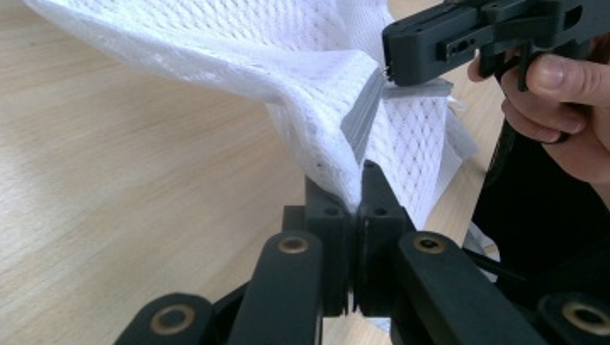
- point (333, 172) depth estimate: 91 mm
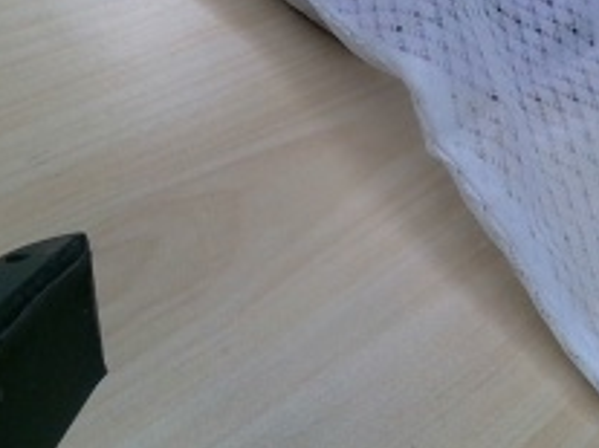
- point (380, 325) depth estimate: 177 mm
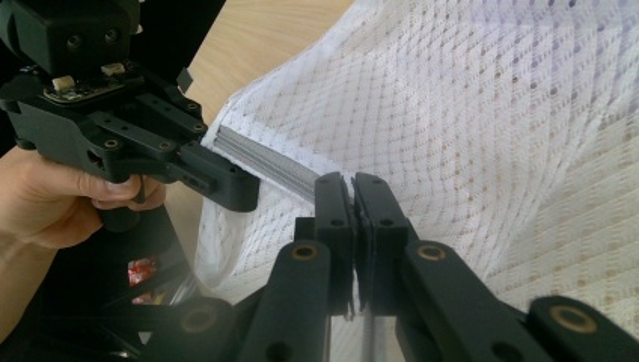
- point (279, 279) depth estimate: 61 mm
